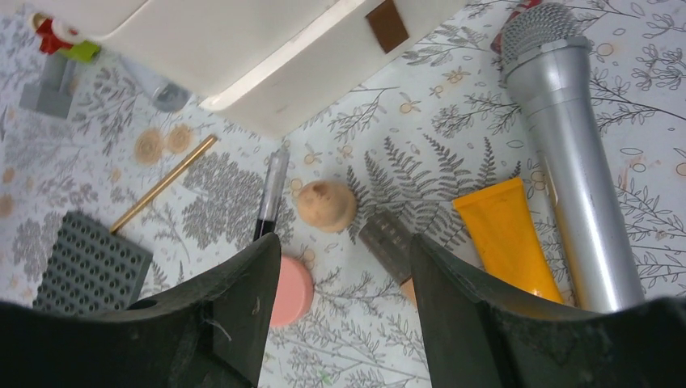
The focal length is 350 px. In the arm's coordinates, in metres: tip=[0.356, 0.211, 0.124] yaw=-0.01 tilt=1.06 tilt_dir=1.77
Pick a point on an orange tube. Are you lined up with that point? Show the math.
Orange tube: pixel (493, 209)
Spot straight below the gripper: (394, 243)
Gap right in the picture ≈ 0.064 m
Gap up in the picture ≈ 0.022 m
Picture right, in the arm's axes = (cos(yaw), sin(yaw)) = (cos(-0.01), sin(-0.01)) = (1.000, -0.010)
Picture up, in the arm's axes = (-sin(yaw), cos(yaw)) = (0.010, 1.000)
Move = gap right · picture right + gap up · picture up = 0.064 · (1.000, -0.010) + 0.022 · (0.010, 1.000) = (0.064, 0.021) m
Goal = tip + move = (0.356, 0.211) + (0.064, 0.021) = (0.420, 0.232) m
Length of the move = √(0.064² + 0.021²) = 0.067 m
Lined up (within 0.02 m)? 0.067 ≥ 0.02, so no
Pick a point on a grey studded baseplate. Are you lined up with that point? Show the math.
Grey studded baseplate: pixel (94, 275)
Spot straight below the gripper: (394, 243)
Gap right in the picture ≈ -0.312 m
Gap up in the picture ≈ -0.029 m
Picture right, in the arm's axes = (cos(yaw), sin(yaw)) = (cos(-0.01), sin(-0.01)) = (1.000, -0.010)
Picture up, in the arm's axes = (-sin(yaw), cos(yaw)) = (0.010, 1.000)
Move = gap right · picture right + gap up · picture up = -0.312 · (1.000, -0.010) + (-0.029) · (0.010, 1.000) = (-0.312, -0.026) m
Goal = tip + move = (0.356, 0.211) + (-0.312, -0.026) = (0.044, 0.185) m
Length of the move = √((-0.312)² + (-0.026)²) = 0.313 m
Lined up (within 0.02 m)? 0.313 ≥ 0.02, so no
